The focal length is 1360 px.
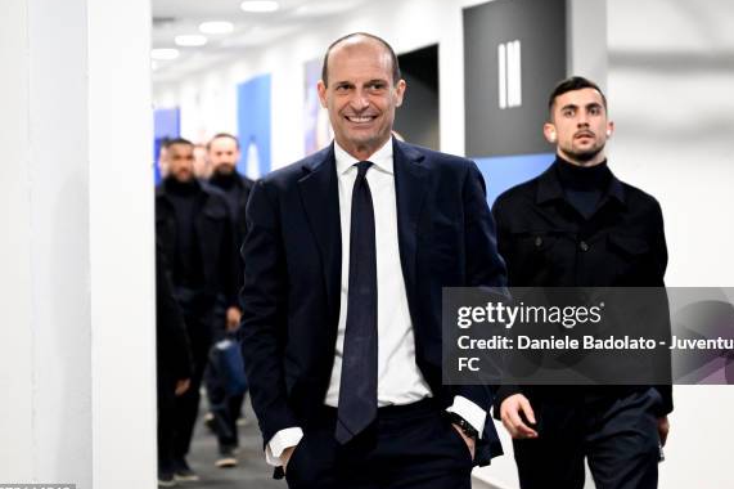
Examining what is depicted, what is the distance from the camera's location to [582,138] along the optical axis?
4.26m

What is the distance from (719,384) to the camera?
558cm

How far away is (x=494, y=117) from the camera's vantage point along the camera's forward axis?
6976 mm

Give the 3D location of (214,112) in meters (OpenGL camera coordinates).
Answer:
(-1.70, 1.47, -15.21)

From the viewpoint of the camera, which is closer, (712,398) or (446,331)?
(446,331)

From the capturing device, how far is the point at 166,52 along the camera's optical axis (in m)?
14.2

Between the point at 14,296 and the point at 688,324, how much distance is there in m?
3.15

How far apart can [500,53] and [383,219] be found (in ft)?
13.0

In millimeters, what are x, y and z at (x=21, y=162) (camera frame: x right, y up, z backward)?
(-834, 197, -3292)

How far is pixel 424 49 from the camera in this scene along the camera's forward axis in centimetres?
842

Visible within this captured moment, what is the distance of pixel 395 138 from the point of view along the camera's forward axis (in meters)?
3.13

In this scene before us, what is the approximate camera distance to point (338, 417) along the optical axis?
2.94 m

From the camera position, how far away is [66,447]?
3.85 m

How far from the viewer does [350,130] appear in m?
3.02

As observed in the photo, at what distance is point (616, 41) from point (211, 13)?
18.9ft

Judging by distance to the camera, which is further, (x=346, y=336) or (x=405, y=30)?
(x=405, y=30)

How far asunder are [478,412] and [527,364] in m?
1.27

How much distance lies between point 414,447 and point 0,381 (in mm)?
1050

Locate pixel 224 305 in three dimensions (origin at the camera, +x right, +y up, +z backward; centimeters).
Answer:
(-81, -35, -777)

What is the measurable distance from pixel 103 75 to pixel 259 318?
1230 mm

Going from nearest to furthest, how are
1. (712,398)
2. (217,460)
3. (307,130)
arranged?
(712,398) → (217,460) → (307,130)

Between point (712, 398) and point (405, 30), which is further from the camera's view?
point (405, 30)

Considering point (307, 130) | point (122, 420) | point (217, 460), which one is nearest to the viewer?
point (122, 420)
